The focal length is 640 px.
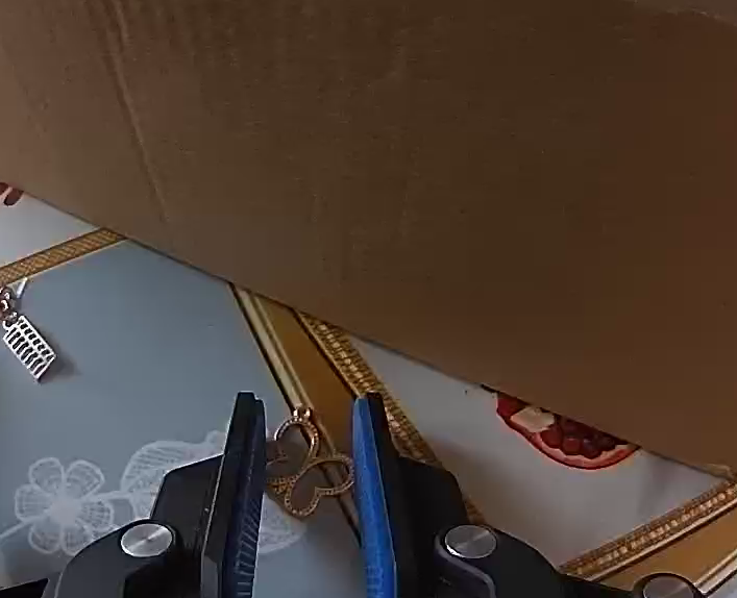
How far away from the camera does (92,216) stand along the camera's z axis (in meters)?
0.191

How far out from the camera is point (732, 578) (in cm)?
15.1

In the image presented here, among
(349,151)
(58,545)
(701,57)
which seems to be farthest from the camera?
(58,545)

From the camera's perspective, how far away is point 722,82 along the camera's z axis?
7.4cm

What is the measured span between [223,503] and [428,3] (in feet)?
0.259

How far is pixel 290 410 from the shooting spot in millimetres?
174

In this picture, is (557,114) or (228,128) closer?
(557,114)

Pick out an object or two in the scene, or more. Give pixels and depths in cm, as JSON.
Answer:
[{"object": "cardboard box", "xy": [406, 83], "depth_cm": 9.8}, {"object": "gold butterfly pendant", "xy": [309, 469], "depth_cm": 16.7}]

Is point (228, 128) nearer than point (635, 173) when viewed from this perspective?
No

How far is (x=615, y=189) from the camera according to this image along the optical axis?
9.9 cm

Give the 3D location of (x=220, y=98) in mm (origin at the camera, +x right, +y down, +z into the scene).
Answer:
(-28, -39, 118)

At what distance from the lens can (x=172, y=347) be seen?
0.182 metres

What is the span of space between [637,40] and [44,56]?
4.87 inches

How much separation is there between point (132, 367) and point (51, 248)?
5.4 centimetres

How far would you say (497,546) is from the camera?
8.3cm

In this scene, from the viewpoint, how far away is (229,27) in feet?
0.332

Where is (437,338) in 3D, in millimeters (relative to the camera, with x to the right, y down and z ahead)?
(18, 10, 166)
